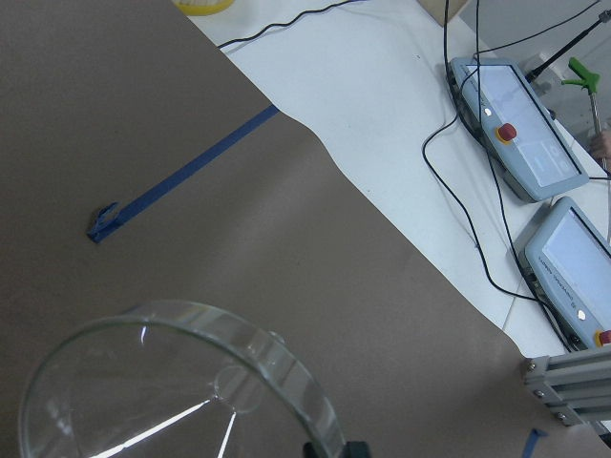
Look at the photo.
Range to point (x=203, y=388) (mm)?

Roughly 243 mm

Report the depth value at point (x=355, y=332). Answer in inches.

Roughly 13.6 in

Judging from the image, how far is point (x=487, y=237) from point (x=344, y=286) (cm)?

Roughly 39.2 cm

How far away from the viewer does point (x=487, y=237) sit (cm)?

Roughly 66.5 cm

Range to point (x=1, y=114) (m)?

Roughly 0.278 m

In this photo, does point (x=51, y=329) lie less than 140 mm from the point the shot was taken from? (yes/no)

No

